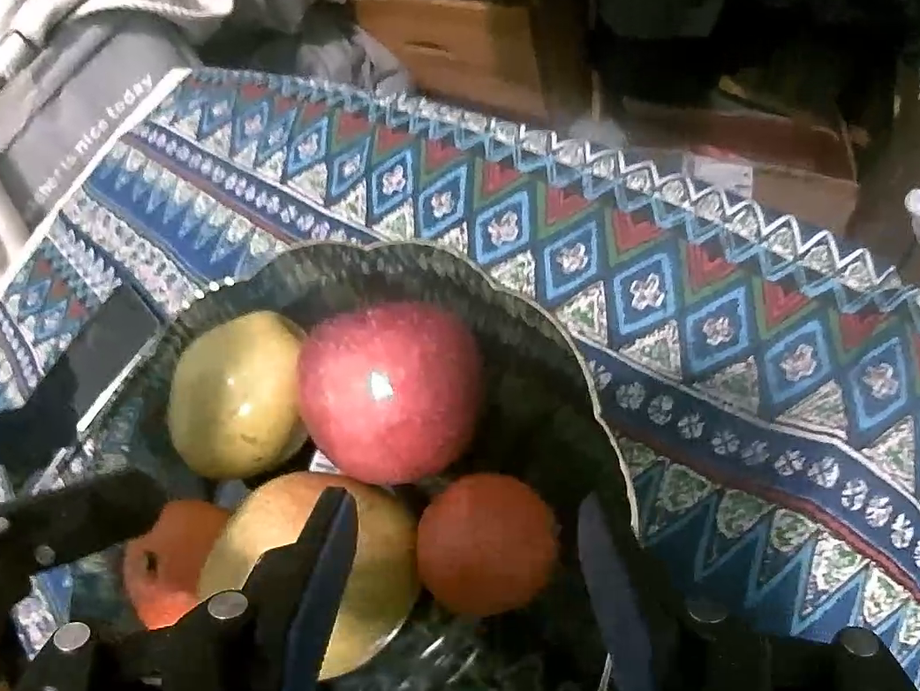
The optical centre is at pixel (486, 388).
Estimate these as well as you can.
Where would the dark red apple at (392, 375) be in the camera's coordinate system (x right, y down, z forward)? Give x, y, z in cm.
[-2.2, 0.2, 16.3]
